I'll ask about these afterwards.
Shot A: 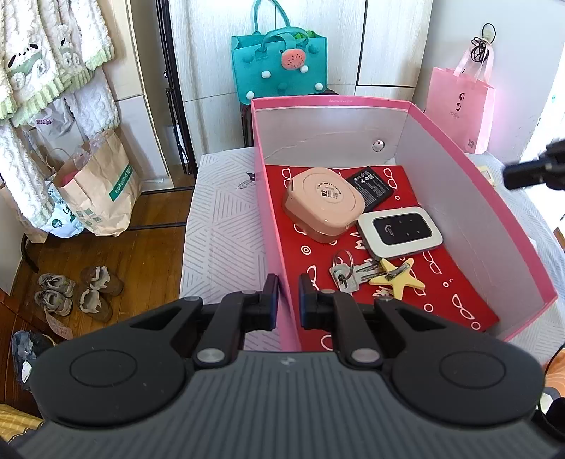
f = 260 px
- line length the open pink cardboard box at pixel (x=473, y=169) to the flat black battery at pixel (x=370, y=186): 128 mm.
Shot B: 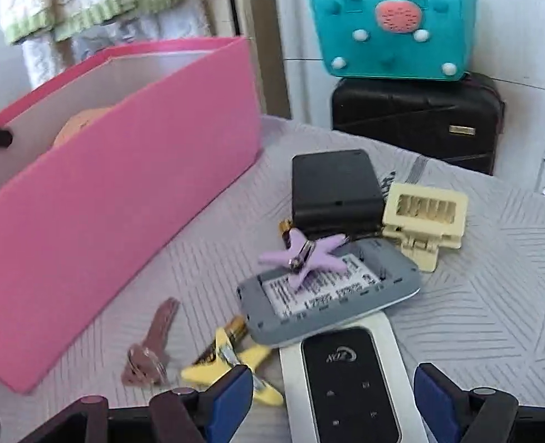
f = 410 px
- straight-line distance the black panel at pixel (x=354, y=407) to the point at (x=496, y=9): 930 mm.
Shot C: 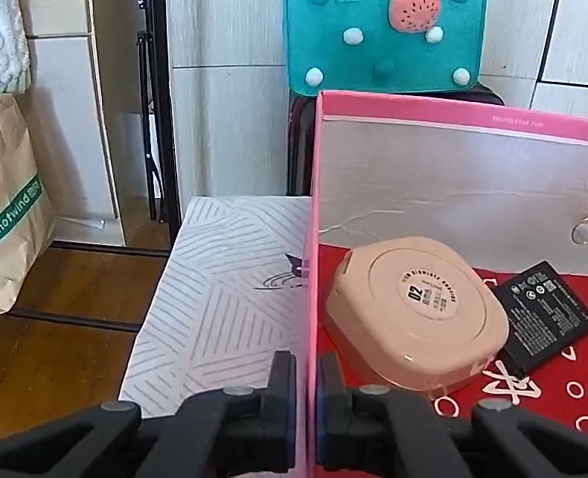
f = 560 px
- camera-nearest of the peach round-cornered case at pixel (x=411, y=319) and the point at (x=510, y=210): The peach round-cornered case at pixel (x=411, y=319).
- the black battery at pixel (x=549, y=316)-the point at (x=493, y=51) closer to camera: The black battery at pixel (x=549, y=316).
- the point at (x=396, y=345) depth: 216 mm.
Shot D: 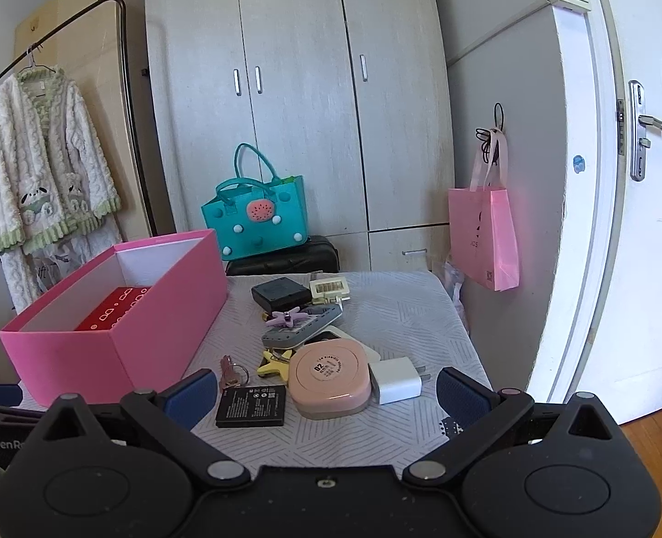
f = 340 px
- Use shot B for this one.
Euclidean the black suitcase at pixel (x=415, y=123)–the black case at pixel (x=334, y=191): 597 mm.
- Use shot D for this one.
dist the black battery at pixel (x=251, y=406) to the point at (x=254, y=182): 714 mm.
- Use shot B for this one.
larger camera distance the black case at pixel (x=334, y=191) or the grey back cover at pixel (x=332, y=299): The black case.
